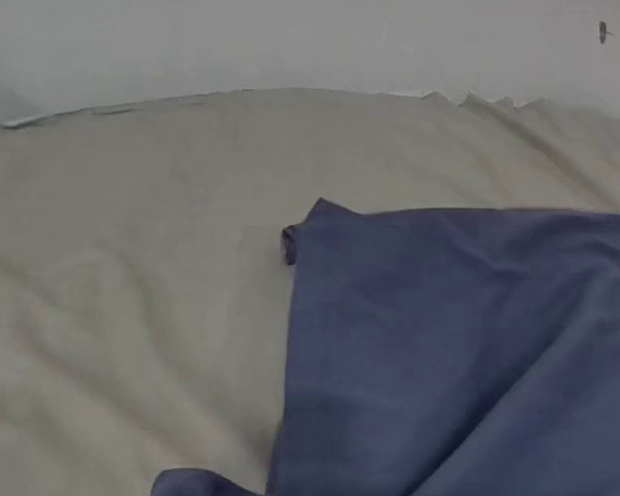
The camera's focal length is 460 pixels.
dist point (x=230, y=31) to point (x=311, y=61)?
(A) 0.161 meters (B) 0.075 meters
(A) 0.161 meters
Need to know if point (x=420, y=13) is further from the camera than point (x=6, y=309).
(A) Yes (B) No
(A) Yes
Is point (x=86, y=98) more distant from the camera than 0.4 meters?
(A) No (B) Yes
(B) Yes
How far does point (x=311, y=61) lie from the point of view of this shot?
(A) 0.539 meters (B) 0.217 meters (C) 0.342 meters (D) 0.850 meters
(D) 0.850 meters
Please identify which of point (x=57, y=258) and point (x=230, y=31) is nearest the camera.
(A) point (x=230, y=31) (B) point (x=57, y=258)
(B) point (x=57, y=258)
